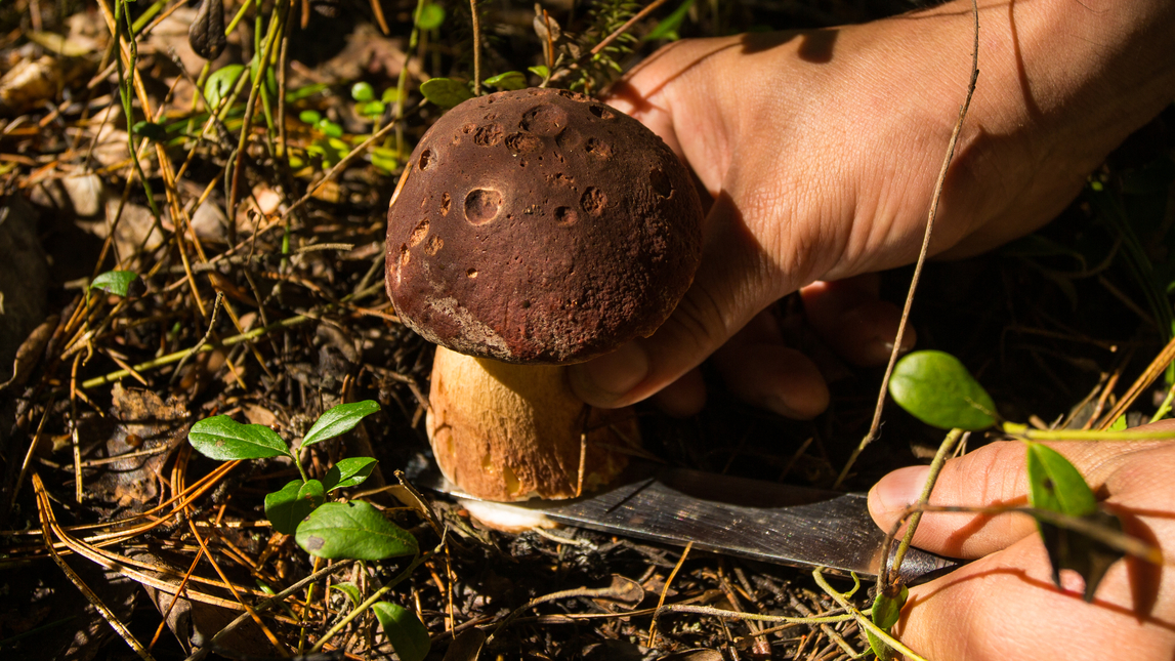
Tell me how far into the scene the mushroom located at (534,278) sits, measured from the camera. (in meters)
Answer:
0.22 m, roughly.
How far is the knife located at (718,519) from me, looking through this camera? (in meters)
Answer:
The knife located at (718,519) sits about 0.29 m away.
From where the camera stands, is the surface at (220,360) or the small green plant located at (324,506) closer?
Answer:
Pretty sure it's the small green plant located at (324,506).
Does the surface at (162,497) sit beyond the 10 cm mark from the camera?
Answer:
yes
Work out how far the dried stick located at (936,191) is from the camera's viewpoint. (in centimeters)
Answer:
About 23 cm.
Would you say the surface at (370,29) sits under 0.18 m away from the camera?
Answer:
no
